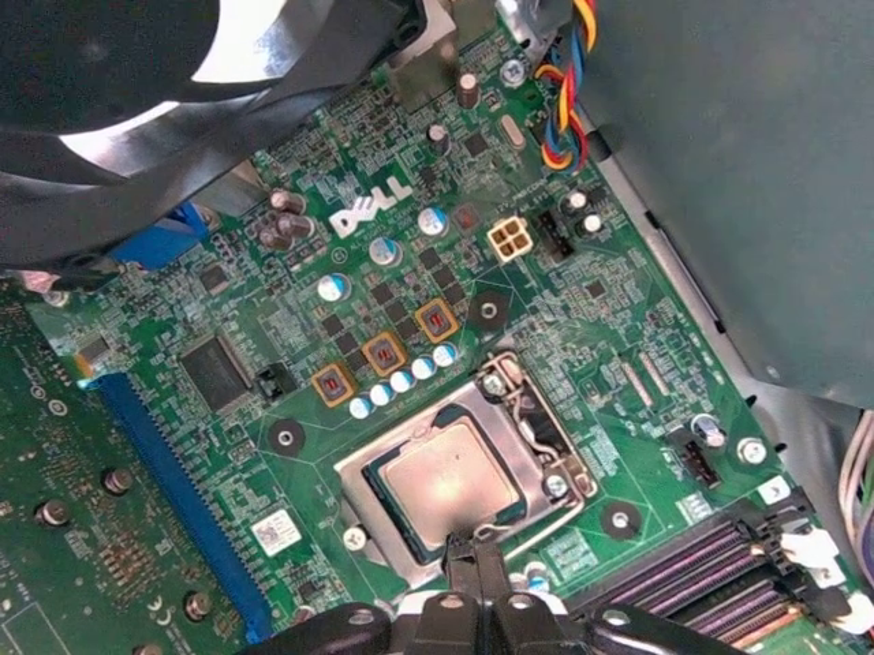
Give your best guess for how wide the white label at 277,532 is. Report lengths in centimeters. -> 1.3 cm
Estimate the distance from the camera to the black fan. Report lengths in centimeters. -> 7.0 cm
what depth is the white label at 277,532 at
Report lengths in centimeters. -> 17.3 cm
Say how far the white label at 277,532 is from the green motherboard at 253,367. Report lengths in centimeters. -> 5.4 cm
